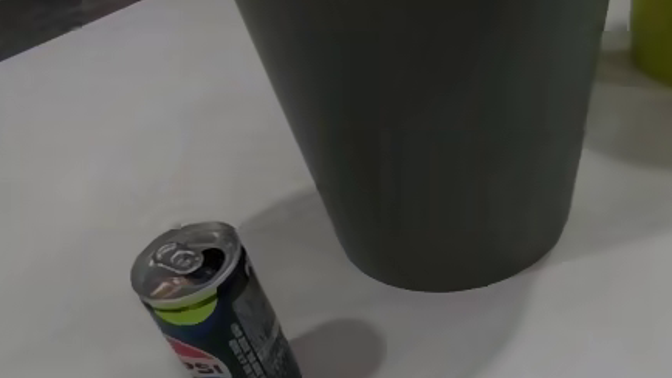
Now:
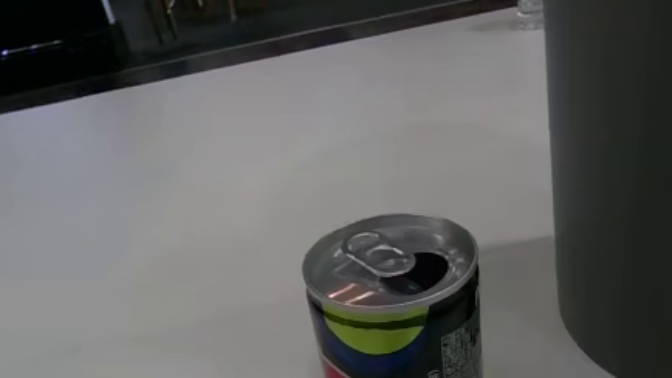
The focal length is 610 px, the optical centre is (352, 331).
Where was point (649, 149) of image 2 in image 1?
[342, 138]
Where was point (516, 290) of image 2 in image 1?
[308, 232]
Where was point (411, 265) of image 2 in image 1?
[201, 261]
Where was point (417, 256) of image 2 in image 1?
[204, 253]
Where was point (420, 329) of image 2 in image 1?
[216, 302]
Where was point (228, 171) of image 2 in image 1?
[47, 175]
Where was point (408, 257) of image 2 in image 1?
[198, 256]
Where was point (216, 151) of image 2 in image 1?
[29, 156]
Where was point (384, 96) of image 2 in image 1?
[172, 68]
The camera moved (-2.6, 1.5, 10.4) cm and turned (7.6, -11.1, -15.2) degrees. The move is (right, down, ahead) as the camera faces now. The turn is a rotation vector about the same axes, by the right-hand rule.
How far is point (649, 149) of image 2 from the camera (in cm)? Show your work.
Match in image 1: (342, 138)
Lens distortion: small
With the camera's turn undone = (342, 138) rotated by (-7.6, 11.1, 15.2) degrees = (499, 240)
Shift in x = 499 - 649 = -150 px
Pixels from centre = 499 - 352 = 147 px
Depth = (focal length * move right - pixels from centre * move ahead) / shift = (610 * (-2.6) - 147 * 10.4) / (-150) = (-1586 - 1528.8) / (-150) = -3114.8 / (-150) = 20.8 cm
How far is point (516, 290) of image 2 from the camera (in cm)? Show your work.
Match in image 1: (308, 232)
Lens distortion: small
With the camera's turn undone = (308, 232) rotated by (-7.6, 11.1, 15.2) degrees = (442, 320)
Shift in x = 442 - 516 = -74 px
Pixels from centre = 442 - 352 = 90 px
Depth = (focal length * move right - pixels from centre * move ahead) / shift = (610 * (-2.6) - 90 * 10.4) / (-74) = (-1586 - 936) / (-74) = -2522 / (-74) = 34.1 cm
